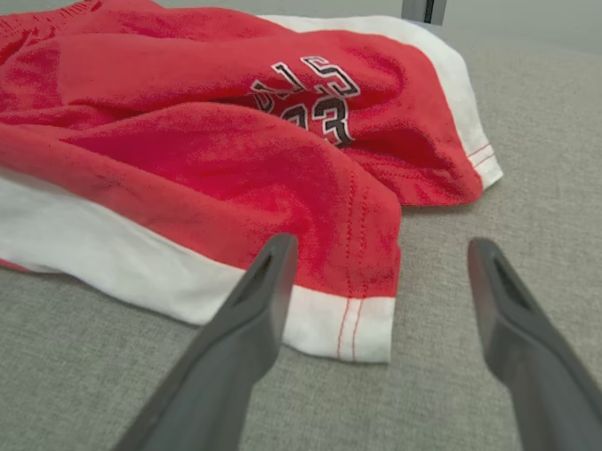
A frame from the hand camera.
> Of pixel (300, 434) and pixel (322, 202), which one is farther from the camera?
pixel (322, 202)
> Is pixel (140, 216) in excess of 0.1 m from the lens?
yep
> How far from pixel (89, 447) is pixel (322, 202)?
0.104 m
> What's the 3D distance pixel (300, 434) to pixel (285, 207)?
0.077 m
> Would you say pixel (285, 207) lies more than 0.1 m from where the camera is?
yep
> What's the depth of pixel (89, 447) in this frame?
0.142 m
> Calculate the distance from pixel (389, 209) to pixel (213, 273).
0.063 m
